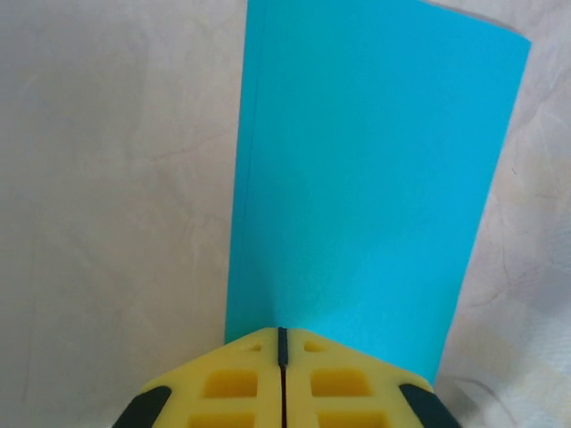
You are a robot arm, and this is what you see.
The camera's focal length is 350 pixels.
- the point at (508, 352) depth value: 19 cm
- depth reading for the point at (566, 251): 19 cm
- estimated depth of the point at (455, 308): 15 cm
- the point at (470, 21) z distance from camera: 10 cm
